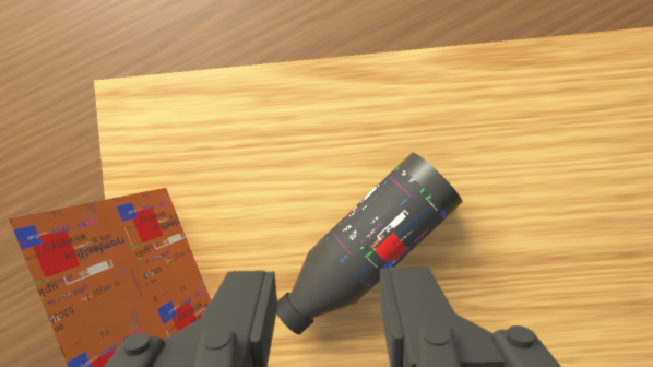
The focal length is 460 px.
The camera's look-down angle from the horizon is 88 deg.
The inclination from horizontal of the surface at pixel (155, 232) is 74 deg.
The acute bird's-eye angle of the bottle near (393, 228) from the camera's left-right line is 44 deg.
